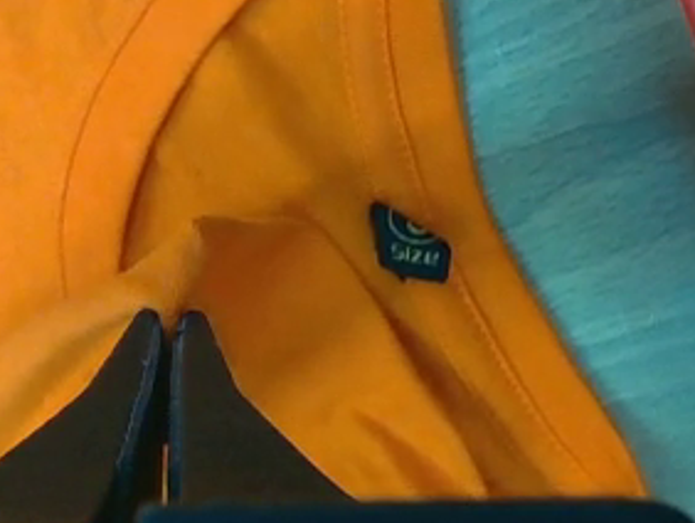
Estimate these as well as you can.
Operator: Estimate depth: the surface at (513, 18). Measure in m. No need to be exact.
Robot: 0.20 metres
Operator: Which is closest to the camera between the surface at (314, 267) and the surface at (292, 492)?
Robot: the surface at (292, 492)
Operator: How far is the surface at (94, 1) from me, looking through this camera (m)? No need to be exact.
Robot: 0.21 metres
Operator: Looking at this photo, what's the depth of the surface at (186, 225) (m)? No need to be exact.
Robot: 0.22 metres
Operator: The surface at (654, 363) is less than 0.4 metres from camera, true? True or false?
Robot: true
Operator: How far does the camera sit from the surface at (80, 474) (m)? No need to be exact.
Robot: 0.09 metres
